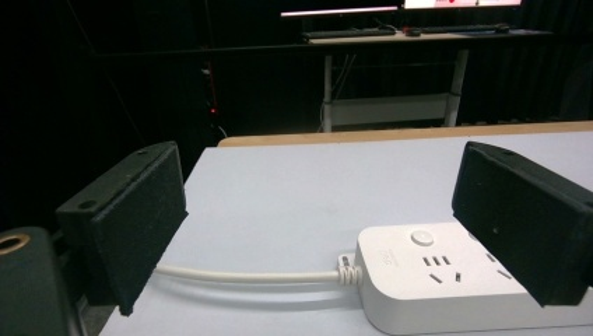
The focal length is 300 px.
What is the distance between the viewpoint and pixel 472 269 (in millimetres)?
198

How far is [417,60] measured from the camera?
2100 millimetres

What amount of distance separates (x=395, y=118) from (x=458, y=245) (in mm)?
1812

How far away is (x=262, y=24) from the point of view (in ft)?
5.865

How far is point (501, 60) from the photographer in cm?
224.5

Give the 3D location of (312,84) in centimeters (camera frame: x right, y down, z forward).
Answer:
(10.3, -54.0, 196.4)

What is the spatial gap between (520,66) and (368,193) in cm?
260.9

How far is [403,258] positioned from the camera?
0.211 meters

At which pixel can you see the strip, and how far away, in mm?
(427, 273), 196 mm

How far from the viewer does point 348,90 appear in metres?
2.191

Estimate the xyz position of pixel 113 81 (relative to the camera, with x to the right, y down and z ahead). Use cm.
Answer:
(-76.2, -36.0, 125.7)

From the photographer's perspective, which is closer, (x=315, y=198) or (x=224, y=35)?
(x=315, y=198)

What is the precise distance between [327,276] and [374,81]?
2.139 meters

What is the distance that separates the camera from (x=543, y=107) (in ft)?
7.716

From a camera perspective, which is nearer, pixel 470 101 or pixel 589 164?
pixel 589 164

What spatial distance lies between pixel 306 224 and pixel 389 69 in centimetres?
207.8

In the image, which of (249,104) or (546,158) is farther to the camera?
(249,104)

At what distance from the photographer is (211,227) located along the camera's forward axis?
299mm
